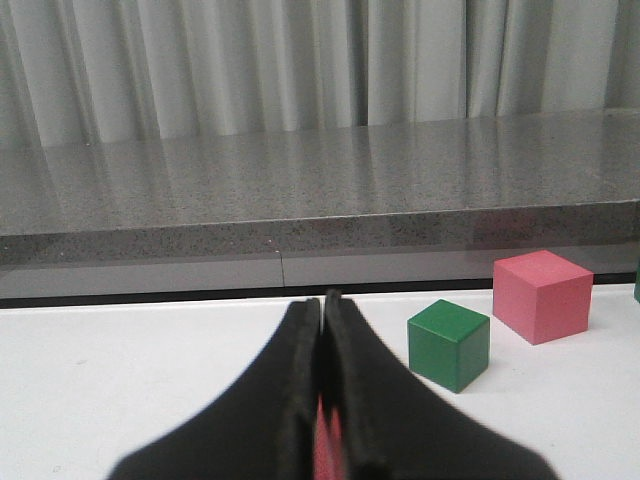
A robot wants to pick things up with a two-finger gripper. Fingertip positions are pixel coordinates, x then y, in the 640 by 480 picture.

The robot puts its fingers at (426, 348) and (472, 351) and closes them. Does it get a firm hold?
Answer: No

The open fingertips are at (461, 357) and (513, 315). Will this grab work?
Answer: No

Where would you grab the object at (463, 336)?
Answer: [[397, 347], [502, 353]]

